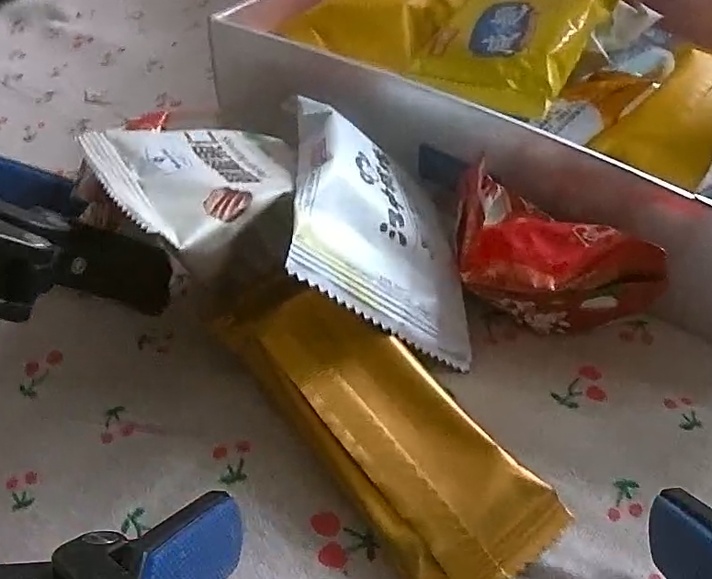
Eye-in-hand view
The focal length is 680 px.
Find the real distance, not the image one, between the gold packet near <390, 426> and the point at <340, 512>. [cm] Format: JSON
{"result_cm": 2.4}

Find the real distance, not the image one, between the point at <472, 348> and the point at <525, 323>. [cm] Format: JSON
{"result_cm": 1.9}

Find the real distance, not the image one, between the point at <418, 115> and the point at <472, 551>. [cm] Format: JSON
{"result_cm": 13.7}

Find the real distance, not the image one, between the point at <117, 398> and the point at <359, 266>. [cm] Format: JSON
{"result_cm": 8.2}

